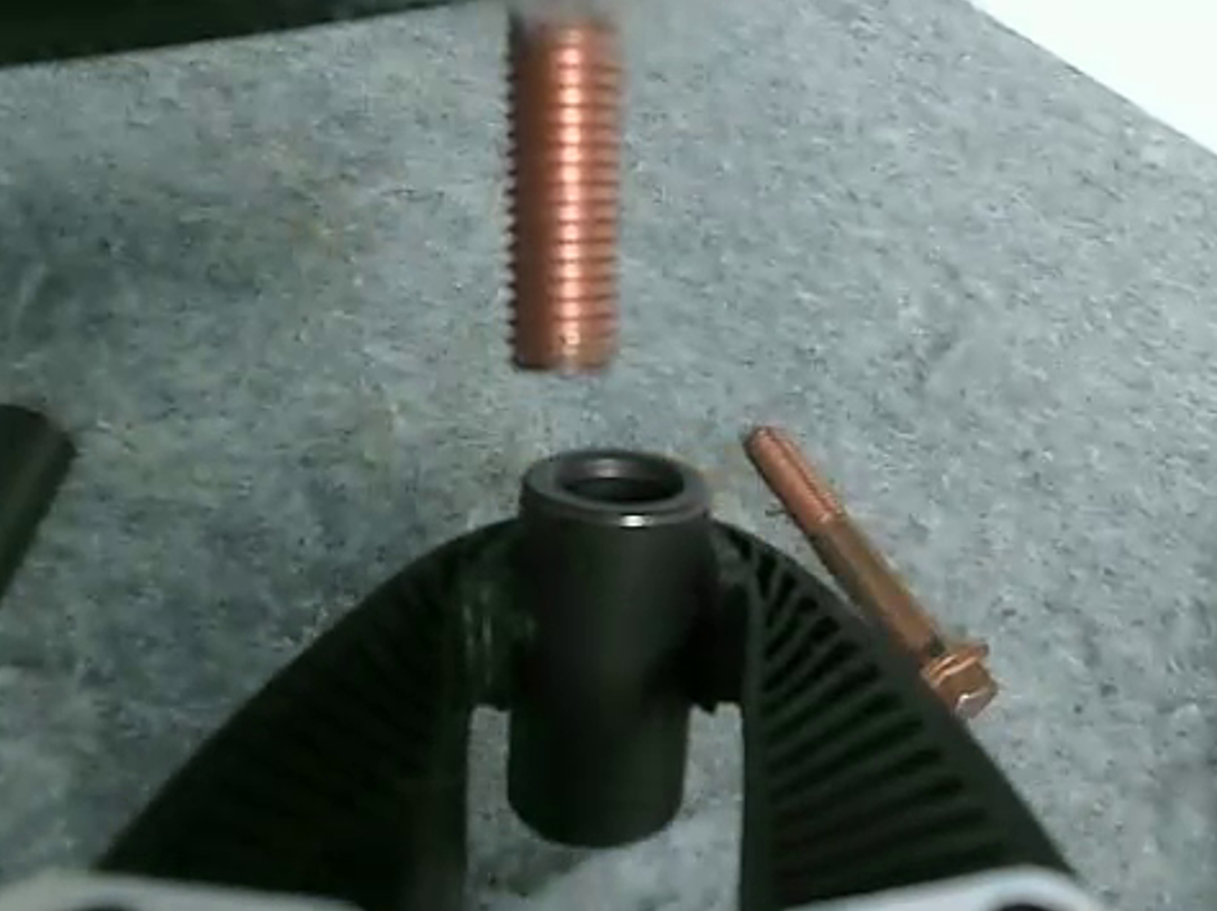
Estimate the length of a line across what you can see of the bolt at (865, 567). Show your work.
Physical span ≈ 7.4 cm
Opposite edges: (746, 440), (990, 700)
Span in pixels = √((990 − 746)² + (700 − 440)²) = 357 px
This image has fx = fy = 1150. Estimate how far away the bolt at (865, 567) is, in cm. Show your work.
Distance = focal length × physical span ÷ span in pixels = 1150 × 7.4 ÷ 357 = 23.8 cm
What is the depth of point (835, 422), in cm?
27.7
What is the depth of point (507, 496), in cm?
23.5
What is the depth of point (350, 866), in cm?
7.7
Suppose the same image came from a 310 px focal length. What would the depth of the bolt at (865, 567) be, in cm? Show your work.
Distance = focal length × physical span ÷ span in pixels = 310 × 7.4 ÷ 357 = 6.4 cm
